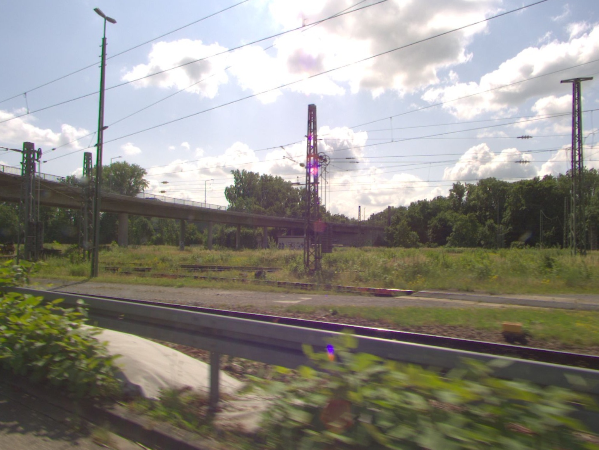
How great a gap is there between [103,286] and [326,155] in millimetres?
12402

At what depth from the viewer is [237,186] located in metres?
25.9

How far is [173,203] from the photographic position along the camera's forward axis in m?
67.0

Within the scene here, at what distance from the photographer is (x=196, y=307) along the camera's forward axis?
983 centimetres

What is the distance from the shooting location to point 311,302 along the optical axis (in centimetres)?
1107

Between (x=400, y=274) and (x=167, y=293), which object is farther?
(x=400, y=274)

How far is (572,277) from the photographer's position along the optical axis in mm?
14724

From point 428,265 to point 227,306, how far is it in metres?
11.4

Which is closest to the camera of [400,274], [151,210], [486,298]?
[486,298]

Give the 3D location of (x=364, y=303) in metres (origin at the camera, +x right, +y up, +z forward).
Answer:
(1.89, -2.16, 10.76)

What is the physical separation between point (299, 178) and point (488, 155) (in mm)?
11452

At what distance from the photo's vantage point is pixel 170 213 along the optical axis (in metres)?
70.6

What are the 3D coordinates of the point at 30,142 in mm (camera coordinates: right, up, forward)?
(-14882, 4366, 21930)

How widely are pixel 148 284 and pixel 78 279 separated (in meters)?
4.27

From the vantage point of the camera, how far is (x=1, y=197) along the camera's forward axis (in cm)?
5031

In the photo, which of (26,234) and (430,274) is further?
(26,234)

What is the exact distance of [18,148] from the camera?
70.6 ft

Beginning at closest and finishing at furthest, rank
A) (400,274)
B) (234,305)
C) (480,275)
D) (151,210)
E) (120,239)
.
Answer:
1. (234,305)
2. (480,275)
3. (400,274)
4. (120,239)
5. (151,210)

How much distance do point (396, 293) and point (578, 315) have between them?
5.58 m

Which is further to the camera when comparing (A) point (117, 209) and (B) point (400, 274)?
(A) point (117, 209)

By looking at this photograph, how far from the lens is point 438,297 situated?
12318 millimetres

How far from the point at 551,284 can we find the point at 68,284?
62.6 feet

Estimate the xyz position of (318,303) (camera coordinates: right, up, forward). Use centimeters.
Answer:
(52, -206, 1028)
